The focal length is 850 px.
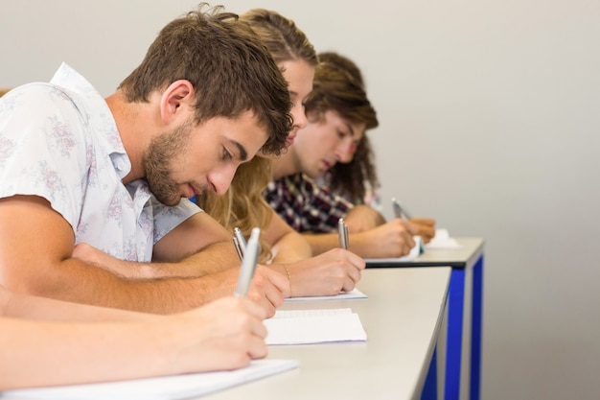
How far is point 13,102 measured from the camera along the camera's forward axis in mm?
1278

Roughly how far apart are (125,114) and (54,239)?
36cm

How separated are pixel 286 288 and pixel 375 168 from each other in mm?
2206

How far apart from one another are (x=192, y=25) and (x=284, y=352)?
2.39ft

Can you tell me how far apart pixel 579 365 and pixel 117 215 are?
301 cm

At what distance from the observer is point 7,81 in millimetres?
3920

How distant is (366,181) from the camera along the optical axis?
12.4 ft

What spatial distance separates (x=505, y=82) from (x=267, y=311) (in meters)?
3.01

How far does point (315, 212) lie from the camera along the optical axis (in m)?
3.09

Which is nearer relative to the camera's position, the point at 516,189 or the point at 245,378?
the point at 245,378

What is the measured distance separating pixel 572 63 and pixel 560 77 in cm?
8

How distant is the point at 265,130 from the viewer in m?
1.49

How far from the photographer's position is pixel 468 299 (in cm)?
254

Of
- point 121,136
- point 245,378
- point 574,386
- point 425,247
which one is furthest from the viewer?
point 574,386

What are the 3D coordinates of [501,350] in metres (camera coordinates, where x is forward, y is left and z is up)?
(4.02, -0.95, -0.71)

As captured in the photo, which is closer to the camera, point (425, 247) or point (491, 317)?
point (425, 247)

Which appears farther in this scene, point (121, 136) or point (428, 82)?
point (428, 82)

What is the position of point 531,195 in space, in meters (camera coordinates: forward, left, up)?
(3.96, -1.07, 0.02)

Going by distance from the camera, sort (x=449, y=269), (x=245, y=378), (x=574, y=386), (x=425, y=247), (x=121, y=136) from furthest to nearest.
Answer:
(x=574, y=386) > (x=425, y=247) > (x=449, y=269) > (x=121, y=136) > (x=245, y=378)

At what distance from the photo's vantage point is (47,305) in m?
1.00

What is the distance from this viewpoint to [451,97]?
4008mm

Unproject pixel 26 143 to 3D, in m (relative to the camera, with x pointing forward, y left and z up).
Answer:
(1.22, 0.39, 0.08)

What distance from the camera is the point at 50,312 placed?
990 millimetres
